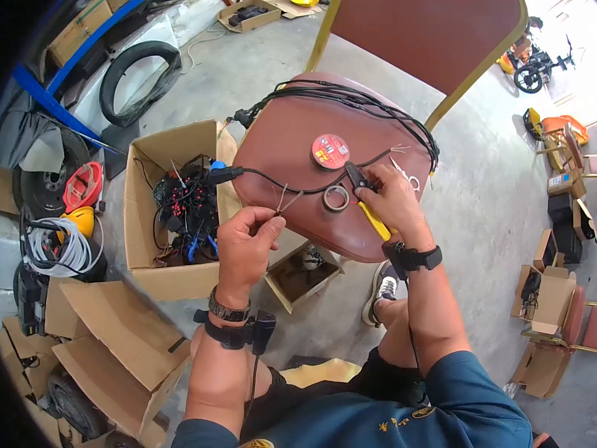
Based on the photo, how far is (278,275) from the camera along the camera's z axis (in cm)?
85.4

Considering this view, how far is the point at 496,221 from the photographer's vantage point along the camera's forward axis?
3.144 feet

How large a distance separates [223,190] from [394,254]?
0.450 metres

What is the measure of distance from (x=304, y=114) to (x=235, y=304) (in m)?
0.382

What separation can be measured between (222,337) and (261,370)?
0.190 m

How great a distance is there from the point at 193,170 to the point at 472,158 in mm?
1394

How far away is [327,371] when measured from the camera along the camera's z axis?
0.549 meters

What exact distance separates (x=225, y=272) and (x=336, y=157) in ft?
0.926

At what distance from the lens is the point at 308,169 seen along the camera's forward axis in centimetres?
42.6

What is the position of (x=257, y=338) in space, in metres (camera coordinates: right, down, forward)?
(-0.067, 0.173, 0.318)

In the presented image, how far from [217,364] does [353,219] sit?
0.335 meters

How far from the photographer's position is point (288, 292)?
0.864 meters

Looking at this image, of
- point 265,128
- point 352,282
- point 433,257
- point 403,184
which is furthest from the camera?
point 352,282

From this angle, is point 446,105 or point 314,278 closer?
point 446,105

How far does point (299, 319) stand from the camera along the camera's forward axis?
0.815 m

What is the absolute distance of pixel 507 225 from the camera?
0.966 metres

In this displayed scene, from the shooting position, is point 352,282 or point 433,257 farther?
point 352,282

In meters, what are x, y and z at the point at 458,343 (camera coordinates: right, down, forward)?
(0.239, 0.185, 0.251)

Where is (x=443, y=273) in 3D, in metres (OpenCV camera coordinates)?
(0.226, 0.079, 0.304)

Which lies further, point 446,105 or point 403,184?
point 446,105

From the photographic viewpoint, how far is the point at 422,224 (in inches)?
12.73

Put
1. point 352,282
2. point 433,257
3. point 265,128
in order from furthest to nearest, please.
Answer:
point 352,282
point 265,128
point 433,257

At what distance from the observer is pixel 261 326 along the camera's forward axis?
0.315 metres
